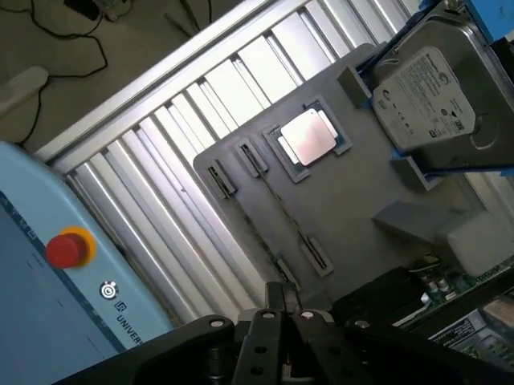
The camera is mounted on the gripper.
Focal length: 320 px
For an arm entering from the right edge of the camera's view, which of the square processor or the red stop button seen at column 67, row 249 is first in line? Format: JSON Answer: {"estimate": "the square processor"}
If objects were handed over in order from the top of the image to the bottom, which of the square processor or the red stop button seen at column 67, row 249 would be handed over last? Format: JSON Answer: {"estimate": "the red stop button"}
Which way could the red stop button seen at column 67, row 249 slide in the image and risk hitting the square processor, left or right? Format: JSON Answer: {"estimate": "right"}
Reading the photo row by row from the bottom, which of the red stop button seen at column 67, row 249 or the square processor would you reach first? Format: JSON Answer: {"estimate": "the red stop button"}
